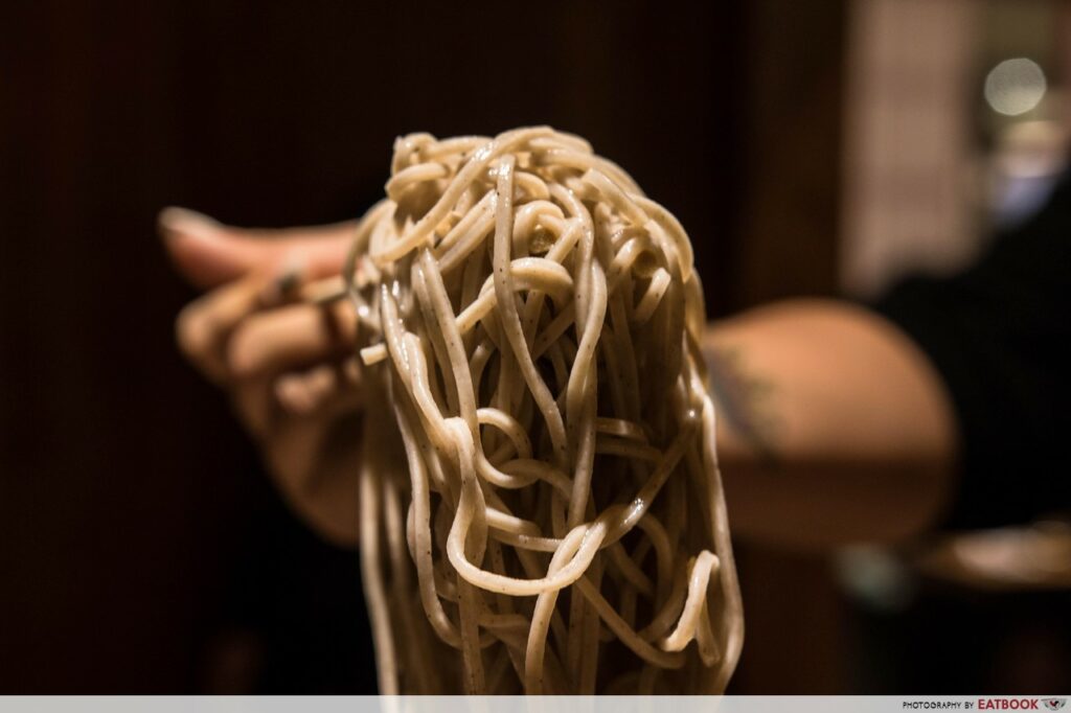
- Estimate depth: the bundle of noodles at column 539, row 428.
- Approx. 49.8cm
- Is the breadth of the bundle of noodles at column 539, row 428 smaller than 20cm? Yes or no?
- Yes
